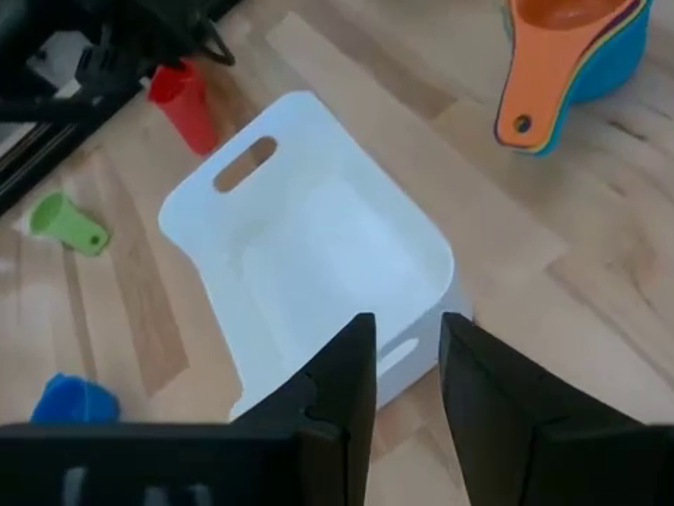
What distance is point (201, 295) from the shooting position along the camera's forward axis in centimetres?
38.2

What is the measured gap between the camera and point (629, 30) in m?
0.257

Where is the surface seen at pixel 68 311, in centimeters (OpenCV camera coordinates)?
(-26.4, 5.7, 46.0)

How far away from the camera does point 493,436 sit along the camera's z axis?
73 millimetres

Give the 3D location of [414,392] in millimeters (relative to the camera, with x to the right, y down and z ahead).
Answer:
(46, 83, 267)

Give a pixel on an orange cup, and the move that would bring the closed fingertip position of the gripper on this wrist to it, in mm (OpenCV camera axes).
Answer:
(563, 42), offset (109, -136, 136)

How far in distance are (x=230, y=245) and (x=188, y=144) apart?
0.545 ft

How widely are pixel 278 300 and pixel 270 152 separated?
4.98 inches

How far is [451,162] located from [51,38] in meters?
0.795

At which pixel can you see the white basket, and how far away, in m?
[316, 225], 0.348 m

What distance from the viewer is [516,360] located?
7.7cm

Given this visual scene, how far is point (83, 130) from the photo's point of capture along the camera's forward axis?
0.588 m

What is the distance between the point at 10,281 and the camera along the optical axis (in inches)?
20.98

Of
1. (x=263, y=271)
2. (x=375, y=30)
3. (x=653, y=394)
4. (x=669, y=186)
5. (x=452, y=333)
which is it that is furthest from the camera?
(x=375, y=30)

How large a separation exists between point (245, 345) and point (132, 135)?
0.368 metres

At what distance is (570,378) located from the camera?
22.1 centimetres

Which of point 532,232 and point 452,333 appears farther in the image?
point 532,232

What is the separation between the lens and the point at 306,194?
368mm

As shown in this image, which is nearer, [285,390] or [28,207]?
[285,390]
